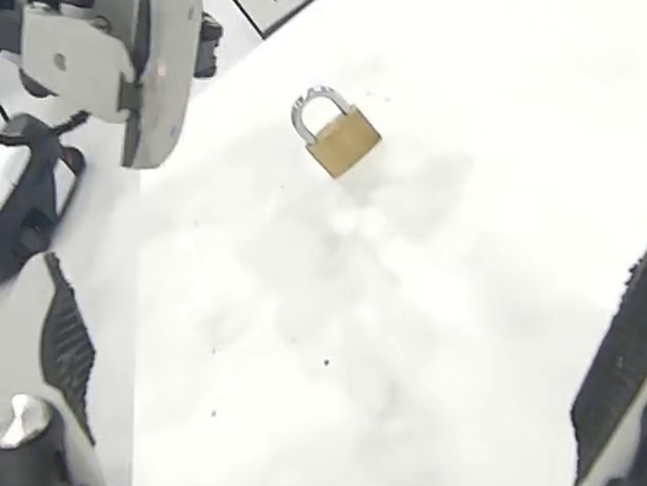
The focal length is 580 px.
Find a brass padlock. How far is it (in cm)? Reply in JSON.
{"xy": [347, 138], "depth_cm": 39.5}
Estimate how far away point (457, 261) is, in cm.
30.7
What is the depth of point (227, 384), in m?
0.357
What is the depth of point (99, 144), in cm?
277.2
